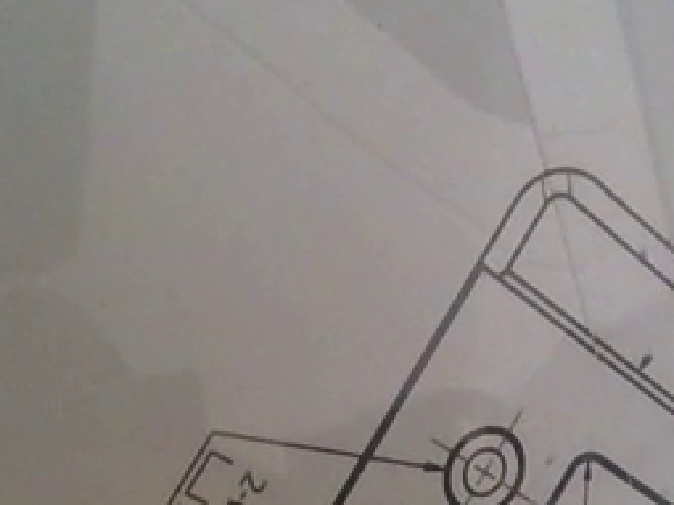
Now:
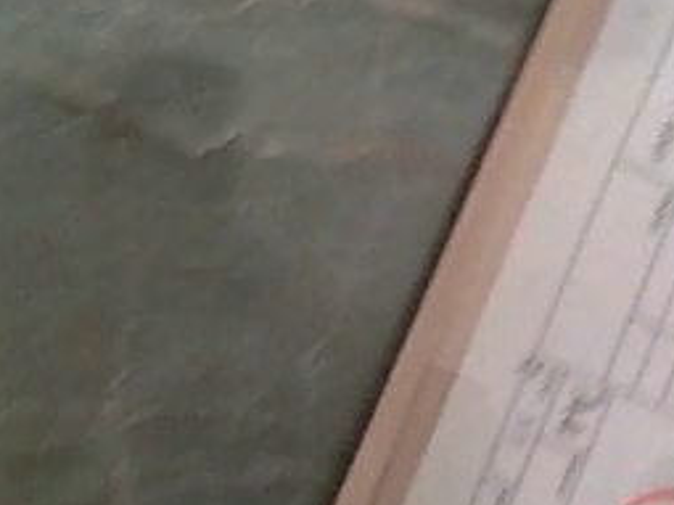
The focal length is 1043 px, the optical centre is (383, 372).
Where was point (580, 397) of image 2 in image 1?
out of view
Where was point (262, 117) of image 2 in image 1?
out of view
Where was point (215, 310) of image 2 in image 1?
out of view
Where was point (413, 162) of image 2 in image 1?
out of view
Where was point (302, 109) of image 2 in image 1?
out of view
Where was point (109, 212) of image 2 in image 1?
out of view
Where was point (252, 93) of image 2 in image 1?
out of view
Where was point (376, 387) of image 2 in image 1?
out of view
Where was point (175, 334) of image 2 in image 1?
out of view
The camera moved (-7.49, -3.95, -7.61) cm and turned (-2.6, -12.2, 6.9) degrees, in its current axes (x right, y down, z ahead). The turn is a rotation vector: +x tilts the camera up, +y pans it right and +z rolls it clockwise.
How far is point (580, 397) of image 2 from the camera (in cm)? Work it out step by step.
In image 1: out of view, so can't triangulate
Depth ≈ 13.7 cm
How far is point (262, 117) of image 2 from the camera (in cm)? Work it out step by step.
In image 1: out of view, so can't triangulate
Depth ≈ 12.1 cm
